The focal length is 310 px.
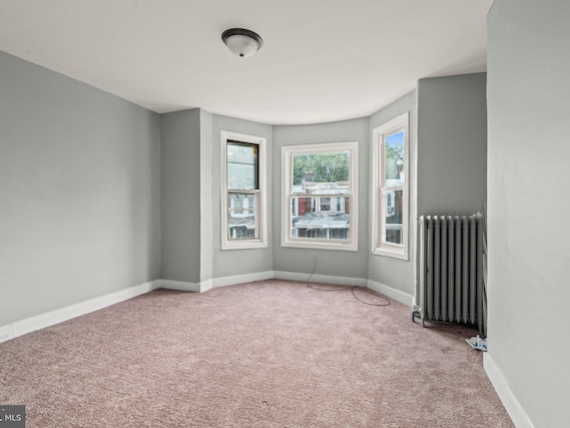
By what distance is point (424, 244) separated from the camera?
3.14m

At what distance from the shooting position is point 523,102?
1.68 m

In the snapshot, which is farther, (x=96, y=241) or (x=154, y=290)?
(x=154, y=290)

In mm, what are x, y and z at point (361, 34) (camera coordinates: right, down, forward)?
(585, -1383, 2424)

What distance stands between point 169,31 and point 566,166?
101 inches

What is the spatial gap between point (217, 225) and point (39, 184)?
87.0 inches

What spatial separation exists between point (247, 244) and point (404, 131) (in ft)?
8.92

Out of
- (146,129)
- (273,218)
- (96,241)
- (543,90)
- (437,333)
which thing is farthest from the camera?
(273,218)

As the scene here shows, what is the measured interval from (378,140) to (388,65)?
1.52 metres

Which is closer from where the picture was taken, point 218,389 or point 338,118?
point 218,389

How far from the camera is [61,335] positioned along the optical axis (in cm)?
276

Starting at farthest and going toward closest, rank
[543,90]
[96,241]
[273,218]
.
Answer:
[273,218] → [96,241] → [543,90]

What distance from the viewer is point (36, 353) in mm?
2409

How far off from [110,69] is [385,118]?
10.7ft

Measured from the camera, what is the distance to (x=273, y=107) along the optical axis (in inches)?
164

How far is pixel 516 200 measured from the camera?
1.77m

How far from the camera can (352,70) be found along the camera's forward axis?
10.0 ft

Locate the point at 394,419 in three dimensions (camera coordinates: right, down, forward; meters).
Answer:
(0.59, 1.12, 1.72)

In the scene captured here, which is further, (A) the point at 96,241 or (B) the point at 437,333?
(A) the point at 96,241

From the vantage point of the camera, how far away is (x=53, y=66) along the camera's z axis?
2.93m

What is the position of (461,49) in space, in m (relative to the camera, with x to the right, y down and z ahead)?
(1.49, -1.40, 2.69)

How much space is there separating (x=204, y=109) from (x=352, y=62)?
2251 mm

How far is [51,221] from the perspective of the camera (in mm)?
3032
